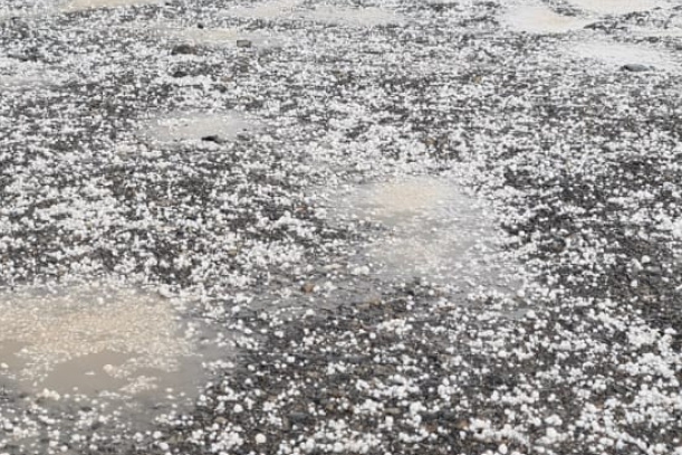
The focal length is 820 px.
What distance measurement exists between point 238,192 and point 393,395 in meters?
5.33

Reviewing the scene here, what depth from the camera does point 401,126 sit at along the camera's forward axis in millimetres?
16627

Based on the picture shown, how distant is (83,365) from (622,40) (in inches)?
726

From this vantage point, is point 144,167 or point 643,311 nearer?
point 643,311

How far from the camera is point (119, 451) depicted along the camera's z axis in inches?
324

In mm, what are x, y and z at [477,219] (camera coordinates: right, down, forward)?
(2112, -138, 13327)

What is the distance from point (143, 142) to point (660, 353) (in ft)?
30.5

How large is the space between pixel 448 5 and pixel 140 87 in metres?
12.0

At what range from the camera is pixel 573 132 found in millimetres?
16683

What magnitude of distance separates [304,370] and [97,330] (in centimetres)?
262

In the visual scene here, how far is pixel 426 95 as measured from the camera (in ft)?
60.1

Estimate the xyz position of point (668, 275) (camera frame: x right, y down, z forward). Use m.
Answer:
(4.48, 0.64, 12.10)

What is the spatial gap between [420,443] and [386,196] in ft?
19.1

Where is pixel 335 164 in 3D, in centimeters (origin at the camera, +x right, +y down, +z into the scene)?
(-12, -114, 1487)

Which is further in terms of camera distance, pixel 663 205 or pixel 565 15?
pixel 565 15

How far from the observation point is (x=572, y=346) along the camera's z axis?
34.6 ft

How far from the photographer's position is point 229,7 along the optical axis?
24.6 m

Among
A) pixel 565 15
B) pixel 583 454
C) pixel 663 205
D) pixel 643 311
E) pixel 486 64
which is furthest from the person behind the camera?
pixel 565 15

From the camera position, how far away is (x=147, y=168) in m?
14.0

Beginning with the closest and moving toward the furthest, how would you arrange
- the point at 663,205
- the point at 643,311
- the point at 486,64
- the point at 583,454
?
the point at 583,454 → the point at 643,311 → the point at 663,205 → the point at 486,64

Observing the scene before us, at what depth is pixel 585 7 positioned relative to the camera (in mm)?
26118

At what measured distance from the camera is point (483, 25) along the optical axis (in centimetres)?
2412
